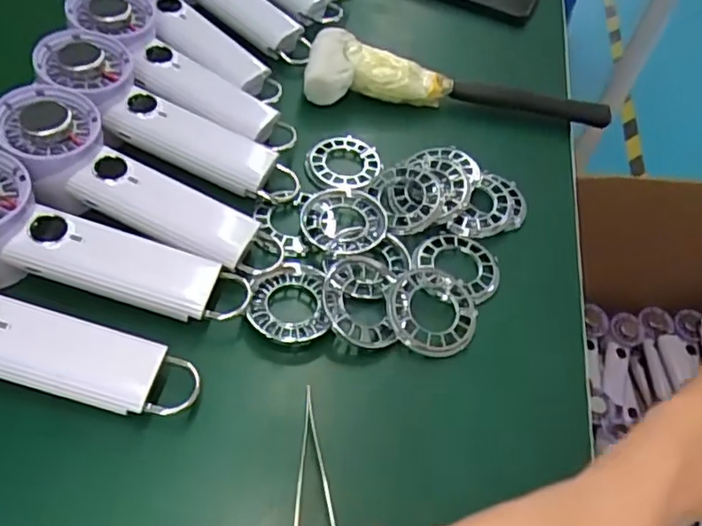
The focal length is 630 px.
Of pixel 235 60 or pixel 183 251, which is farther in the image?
pixel 235 60

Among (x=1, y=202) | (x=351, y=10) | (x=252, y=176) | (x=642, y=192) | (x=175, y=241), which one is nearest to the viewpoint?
(x=1, y=202)

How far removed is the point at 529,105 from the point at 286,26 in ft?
0.72

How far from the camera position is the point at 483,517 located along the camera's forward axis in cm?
25.1

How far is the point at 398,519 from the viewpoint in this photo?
0.41 metres

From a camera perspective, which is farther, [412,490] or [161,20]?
[161,20]

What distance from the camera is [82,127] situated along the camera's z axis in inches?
15.75

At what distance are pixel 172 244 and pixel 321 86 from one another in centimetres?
19.9

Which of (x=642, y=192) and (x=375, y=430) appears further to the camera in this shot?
(x=642, y=192)

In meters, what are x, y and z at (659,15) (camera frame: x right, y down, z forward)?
(0.499, -0.402, 1.039)

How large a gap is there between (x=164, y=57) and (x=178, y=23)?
0.05m

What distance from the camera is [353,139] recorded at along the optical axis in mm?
492

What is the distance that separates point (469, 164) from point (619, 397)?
0.90 meters

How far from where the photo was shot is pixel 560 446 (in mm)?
405

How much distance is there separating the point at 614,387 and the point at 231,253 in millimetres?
1047

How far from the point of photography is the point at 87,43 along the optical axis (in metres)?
0.43

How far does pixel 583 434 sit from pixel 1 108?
1.367 feet

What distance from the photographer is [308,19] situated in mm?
589

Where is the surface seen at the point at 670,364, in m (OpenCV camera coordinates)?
(0.625, 0.199, 1.252)

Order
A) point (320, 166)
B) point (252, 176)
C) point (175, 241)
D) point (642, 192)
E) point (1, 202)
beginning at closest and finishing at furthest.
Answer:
point (1, 202) < point (175, 241) < point (252, 176) < point (320, 166) < point (642, 192)

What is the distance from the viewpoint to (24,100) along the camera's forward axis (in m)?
0.39

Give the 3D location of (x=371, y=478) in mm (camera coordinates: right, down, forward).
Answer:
(13, 140, 407)

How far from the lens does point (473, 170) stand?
0.48 meters
